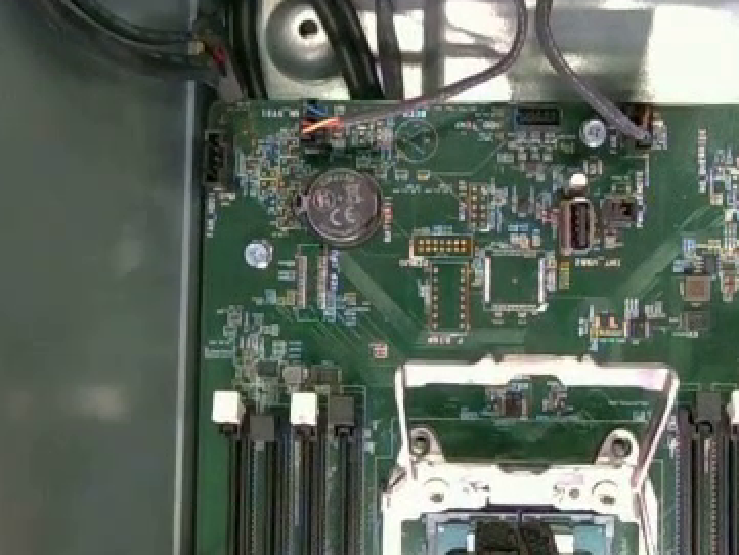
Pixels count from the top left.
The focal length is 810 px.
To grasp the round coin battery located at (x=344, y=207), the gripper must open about 23 mm.
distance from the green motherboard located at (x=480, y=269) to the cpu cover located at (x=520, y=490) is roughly 61 mm
